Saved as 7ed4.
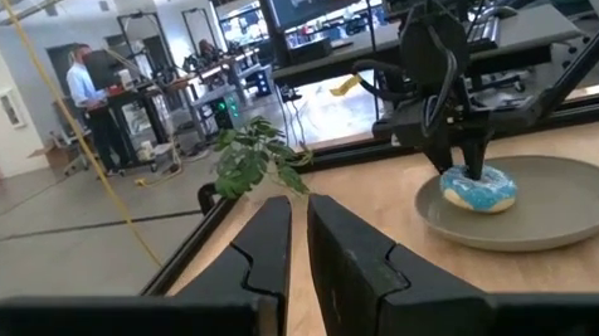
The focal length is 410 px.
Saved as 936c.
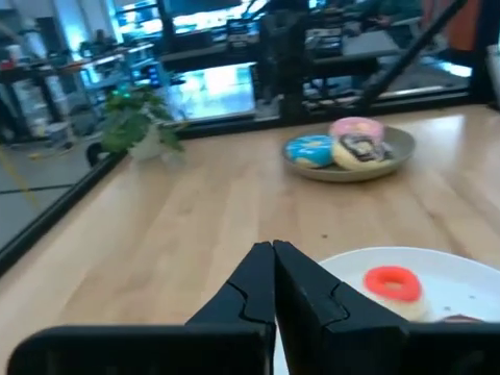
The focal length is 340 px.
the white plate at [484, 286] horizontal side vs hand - Right.
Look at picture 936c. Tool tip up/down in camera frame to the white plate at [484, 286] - Down.
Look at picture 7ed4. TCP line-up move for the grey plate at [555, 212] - Right by 29.4 cm; down by 16.0 cm.
